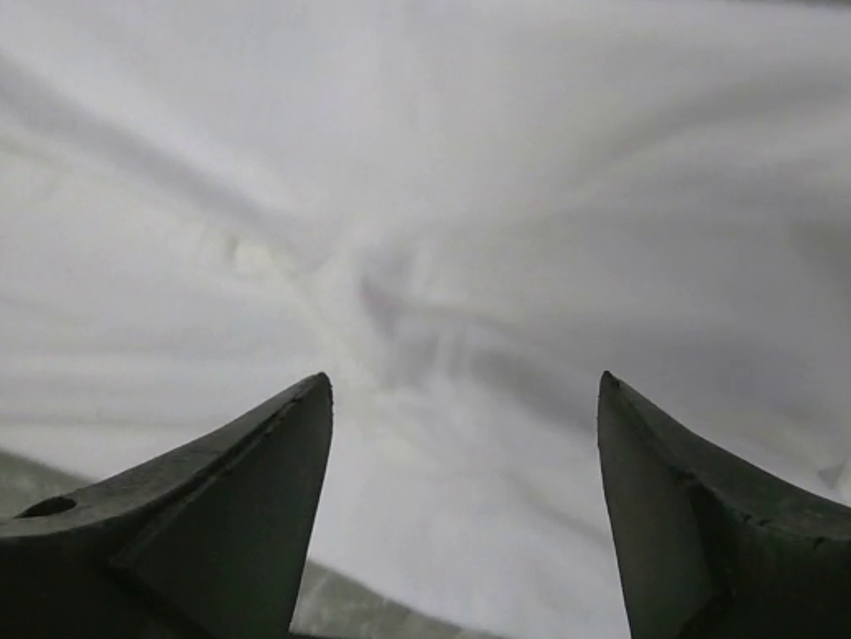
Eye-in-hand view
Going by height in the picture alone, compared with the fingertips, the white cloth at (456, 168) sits higher.
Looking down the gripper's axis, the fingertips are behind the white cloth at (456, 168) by 8.3 cm.
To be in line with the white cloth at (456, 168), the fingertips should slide 0.5 cm to the left.
